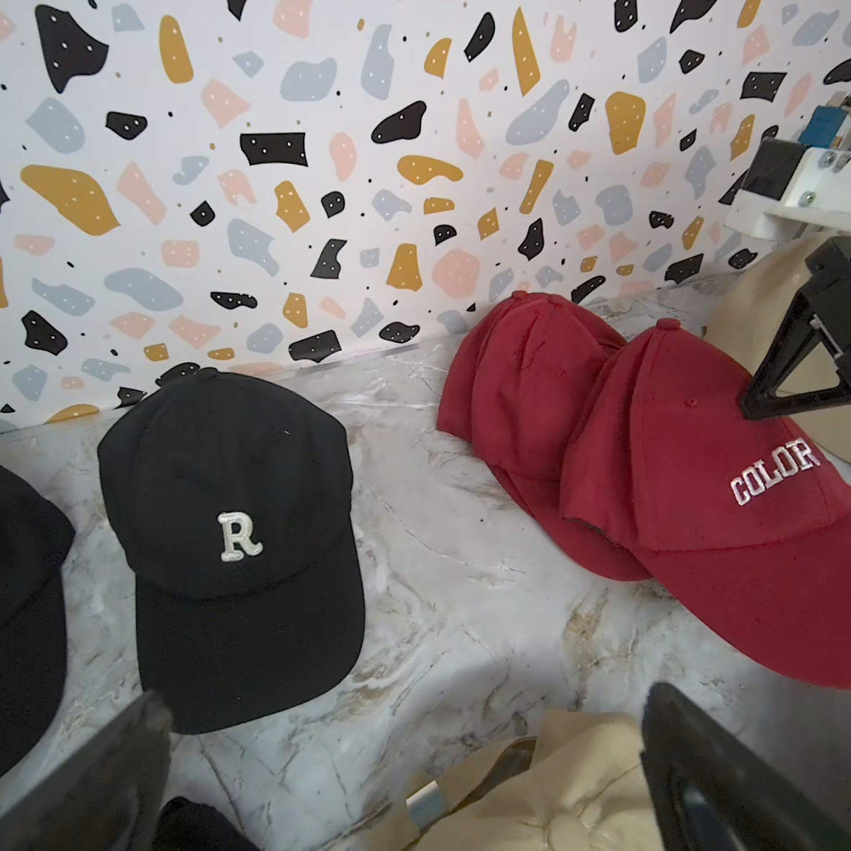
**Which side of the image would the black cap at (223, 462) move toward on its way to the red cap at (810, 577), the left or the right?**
right

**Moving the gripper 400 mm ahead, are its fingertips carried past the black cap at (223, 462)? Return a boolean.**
true

